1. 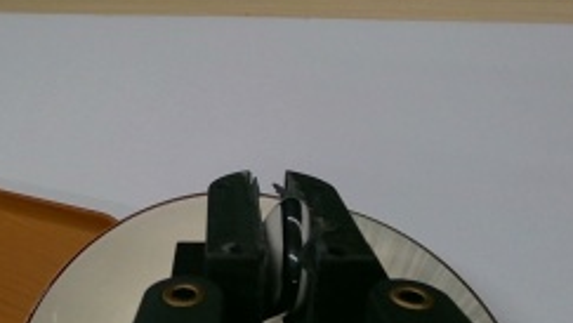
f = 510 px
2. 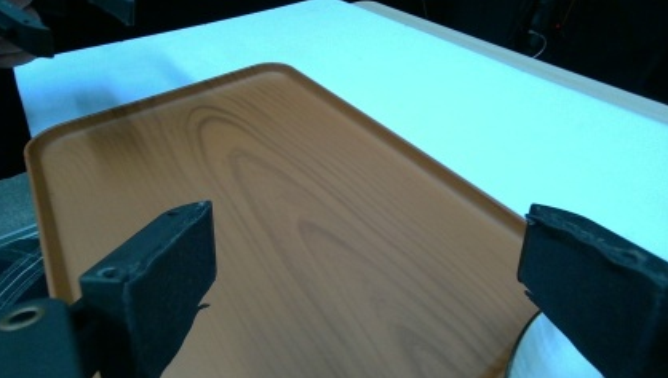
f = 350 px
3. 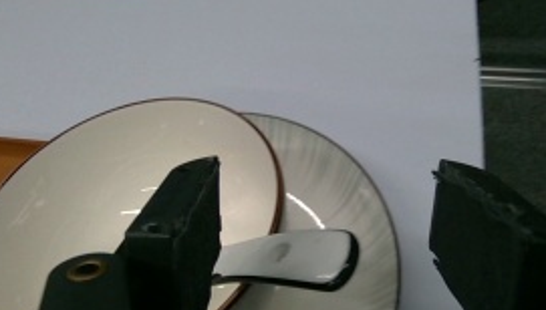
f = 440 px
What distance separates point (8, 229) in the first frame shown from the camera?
278 mm.
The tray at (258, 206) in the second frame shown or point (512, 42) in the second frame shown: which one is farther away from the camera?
Point (512, 42) in the second frame shown.
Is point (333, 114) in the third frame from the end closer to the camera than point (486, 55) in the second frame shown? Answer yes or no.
Yes.
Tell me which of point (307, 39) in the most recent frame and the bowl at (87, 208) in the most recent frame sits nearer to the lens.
The bowl at (87, 208) in the most recent frame.
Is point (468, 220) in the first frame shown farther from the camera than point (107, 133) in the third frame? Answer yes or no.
Yes.
